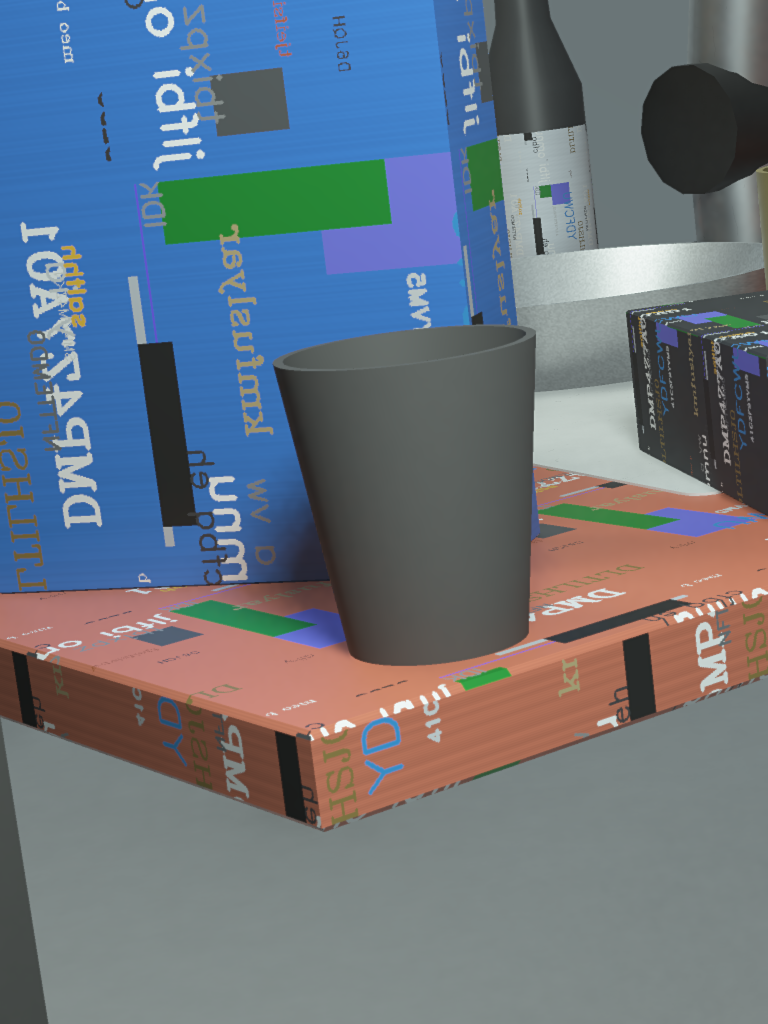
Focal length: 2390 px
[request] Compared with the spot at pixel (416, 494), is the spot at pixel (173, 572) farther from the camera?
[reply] Yep.
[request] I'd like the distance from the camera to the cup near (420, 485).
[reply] Approximately 0.682 m.
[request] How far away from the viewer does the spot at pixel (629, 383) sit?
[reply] Approximately 1.161 m.
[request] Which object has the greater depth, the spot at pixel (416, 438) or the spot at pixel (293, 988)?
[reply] The spot at pixel (293, 988).
